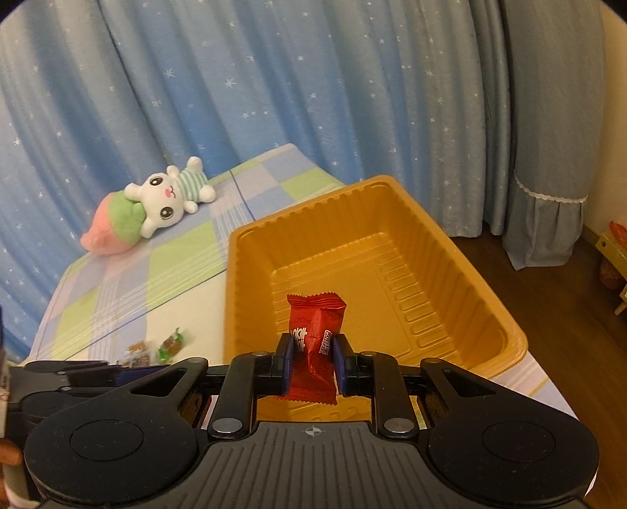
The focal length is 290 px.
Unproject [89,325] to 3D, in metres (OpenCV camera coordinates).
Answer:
(-0.425, 0.102, 0.437)

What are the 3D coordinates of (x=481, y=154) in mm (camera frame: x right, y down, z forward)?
(692, -477, 986)

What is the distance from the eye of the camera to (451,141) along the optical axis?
100.6 centimetres

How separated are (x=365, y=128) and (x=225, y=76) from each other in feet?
1.505

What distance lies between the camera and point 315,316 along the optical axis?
0.144 meters

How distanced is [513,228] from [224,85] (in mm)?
1246

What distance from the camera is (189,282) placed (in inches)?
16.70

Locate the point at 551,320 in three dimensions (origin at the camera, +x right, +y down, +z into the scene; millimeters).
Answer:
(968, 197, 887)

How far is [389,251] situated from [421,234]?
0.077 m

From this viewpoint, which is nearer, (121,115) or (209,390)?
(209,390)

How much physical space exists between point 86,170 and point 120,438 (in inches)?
36.24

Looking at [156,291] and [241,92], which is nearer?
[156,291]

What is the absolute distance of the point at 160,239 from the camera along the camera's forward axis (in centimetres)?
56.3

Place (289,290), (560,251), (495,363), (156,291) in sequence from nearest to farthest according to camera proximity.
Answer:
(495,363), (289,290), (156,291), (560,251)

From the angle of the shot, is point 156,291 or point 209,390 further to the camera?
point 156,291

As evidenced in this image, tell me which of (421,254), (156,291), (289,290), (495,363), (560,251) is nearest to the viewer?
(495,363)

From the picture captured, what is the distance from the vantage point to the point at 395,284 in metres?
0.308

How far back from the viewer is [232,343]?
0.234 metres

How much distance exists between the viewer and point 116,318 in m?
0.422

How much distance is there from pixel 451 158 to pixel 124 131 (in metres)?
1.165

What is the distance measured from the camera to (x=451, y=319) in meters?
0.239

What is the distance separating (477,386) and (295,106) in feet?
2.917

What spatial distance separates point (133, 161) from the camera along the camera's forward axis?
62.5 cm
